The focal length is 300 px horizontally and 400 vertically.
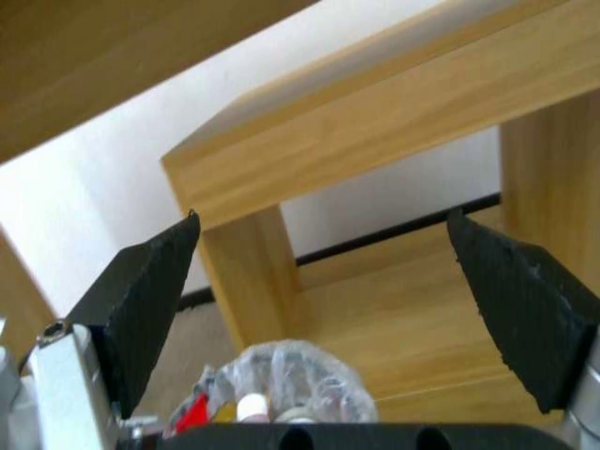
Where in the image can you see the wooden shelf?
(406, 312)

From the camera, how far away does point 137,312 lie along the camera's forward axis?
0.08 metres

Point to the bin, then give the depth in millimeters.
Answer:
[294, 387], 309 millimeters

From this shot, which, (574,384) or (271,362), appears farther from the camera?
(271,362)

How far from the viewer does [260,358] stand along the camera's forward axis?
31.9 centimetres

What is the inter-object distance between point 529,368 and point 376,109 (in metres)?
0.29

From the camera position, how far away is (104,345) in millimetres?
72

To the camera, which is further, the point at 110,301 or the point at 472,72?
the point at 472,72

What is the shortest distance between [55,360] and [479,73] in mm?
372

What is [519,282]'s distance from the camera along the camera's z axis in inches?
3.43

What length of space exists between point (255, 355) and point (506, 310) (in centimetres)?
26.6

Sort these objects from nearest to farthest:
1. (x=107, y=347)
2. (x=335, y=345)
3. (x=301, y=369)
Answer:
(x=107, y=347)
(x=301, y=369)
(x=335, y=345)

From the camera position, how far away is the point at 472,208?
0.90 m

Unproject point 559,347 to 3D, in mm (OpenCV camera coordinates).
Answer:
(64, 23, 75)

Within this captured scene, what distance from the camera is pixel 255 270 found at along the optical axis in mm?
587

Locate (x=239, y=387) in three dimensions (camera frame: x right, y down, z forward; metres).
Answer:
(-0.063, 0.127, 0.313)

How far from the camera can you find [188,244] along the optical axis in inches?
4.51

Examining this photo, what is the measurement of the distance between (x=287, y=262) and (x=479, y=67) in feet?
1.84

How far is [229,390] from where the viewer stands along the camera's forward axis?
1.036ft
